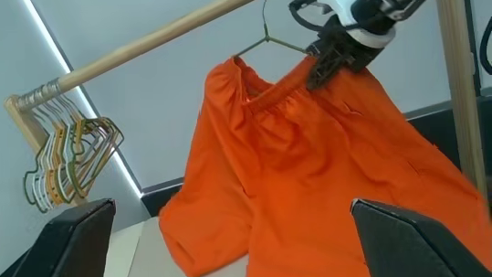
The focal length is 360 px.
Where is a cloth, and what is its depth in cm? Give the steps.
Position in the image: (284, 154)
Edge pixels: (184, 176), (463, 176)
Span in pixels = 463 − 184 = 279 px
True span ≈ 38.0 cm
Depth = focal length × true span / span in pixels = 360 × 38.0 / 279 = 49.0 cm
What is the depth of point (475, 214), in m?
0.38
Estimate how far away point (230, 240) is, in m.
0.51
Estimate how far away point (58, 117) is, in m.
0.72
